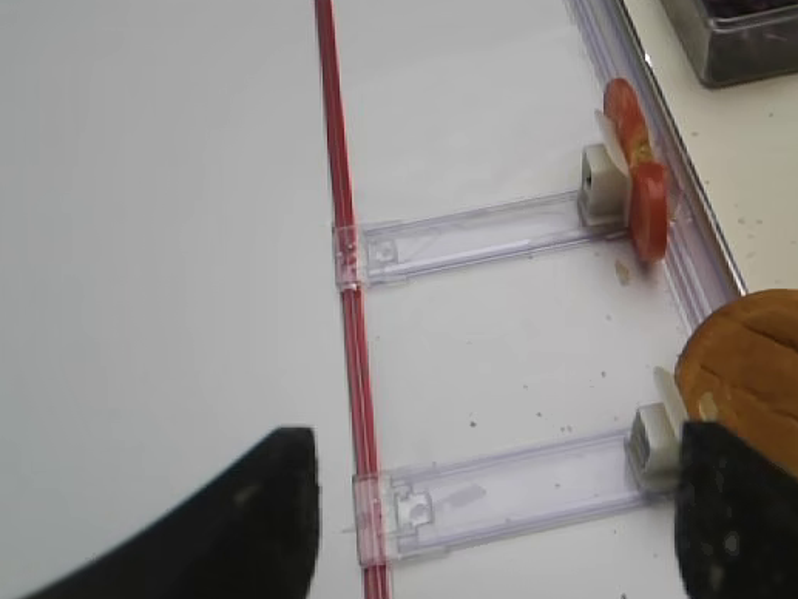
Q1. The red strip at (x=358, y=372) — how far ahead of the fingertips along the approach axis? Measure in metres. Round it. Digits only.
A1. 0.23

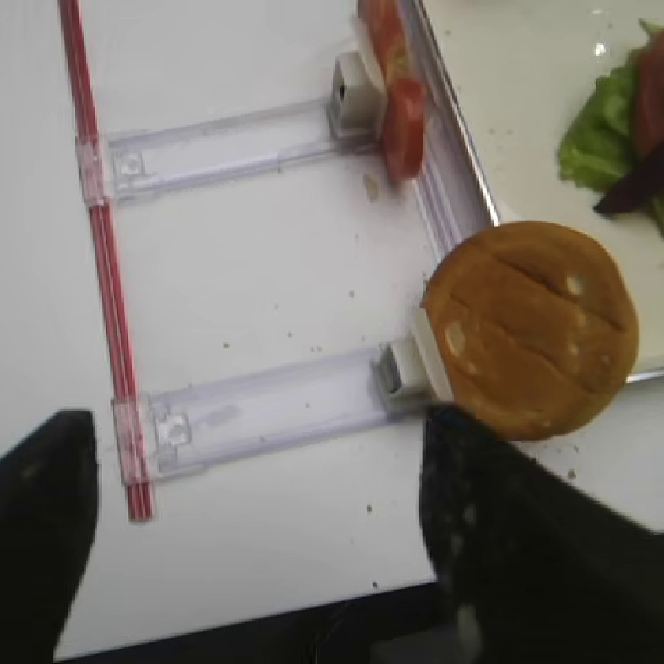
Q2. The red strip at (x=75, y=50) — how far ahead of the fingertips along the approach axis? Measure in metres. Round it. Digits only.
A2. 0.30

